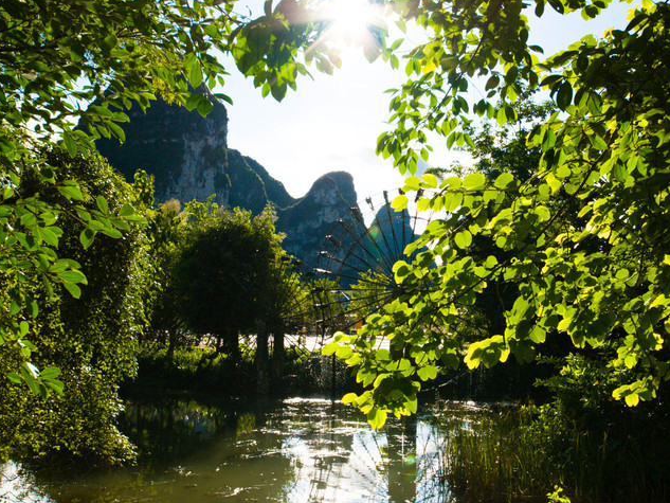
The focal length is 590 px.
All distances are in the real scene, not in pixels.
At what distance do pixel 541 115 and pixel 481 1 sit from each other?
1886 centimetres

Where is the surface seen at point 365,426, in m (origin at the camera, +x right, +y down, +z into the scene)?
(0.90, 4.89, 16.10)

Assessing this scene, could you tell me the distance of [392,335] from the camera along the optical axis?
194 cm

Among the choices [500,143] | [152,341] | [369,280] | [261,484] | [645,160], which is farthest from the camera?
[152,341]

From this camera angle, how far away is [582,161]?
1.98 m

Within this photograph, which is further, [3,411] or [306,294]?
[306,294]

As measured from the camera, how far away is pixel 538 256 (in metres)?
2.13

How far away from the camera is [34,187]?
9.90m

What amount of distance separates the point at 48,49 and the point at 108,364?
27.5 feet

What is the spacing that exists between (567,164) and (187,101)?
175 cm

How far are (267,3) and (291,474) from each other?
33.8 ft

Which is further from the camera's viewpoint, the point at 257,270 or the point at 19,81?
the point at 257,270

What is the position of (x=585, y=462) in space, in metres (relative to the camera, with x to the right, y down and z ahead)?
(3.32, 2.79, 7.35)

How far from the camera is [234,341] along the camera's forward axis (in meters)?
24.2

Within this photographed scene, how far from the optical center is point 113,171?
1160 cm

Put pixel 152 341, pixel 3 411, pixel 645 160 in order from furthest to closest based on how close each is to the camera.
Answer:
pixel 152 341 → pixel 3 411 → pixel 645 160

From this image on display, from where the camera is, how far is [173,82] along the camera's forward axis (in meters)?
3.08

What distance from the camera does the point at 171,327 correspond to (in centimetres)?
2601

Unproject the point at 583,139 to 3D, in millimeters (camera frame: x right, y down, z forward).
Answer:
(807, -360, 1851)

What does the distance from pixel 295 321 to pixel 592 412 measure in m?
14.1

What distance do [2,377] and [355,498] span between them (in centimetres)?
534

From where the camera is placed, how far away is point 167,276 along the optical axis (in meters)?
25.3
